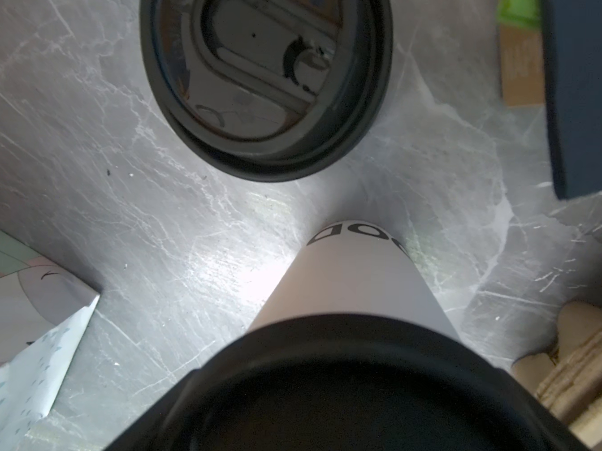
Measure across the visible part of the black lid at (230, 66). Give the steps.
True span ≈ 7.9 cm
Edges: (145, 66), (389, 66)
Apparent span = 389 - 145 = 244 px
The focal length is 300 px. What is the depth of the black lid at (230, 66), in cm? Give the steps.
Distance from the camera = focal length · true span / apparent span = 300 · 7.9 / 244 = 9.7 cm
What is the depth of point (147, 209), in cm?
16.7
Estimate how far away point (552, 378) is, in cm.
13.5
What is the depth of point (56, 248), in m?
0.176
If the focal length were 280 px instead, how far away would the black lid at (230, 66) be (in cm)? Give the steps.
Distance from the camera = focal length · true span / apparent span = 280 · 7.9 / 244 = 9.1 cm
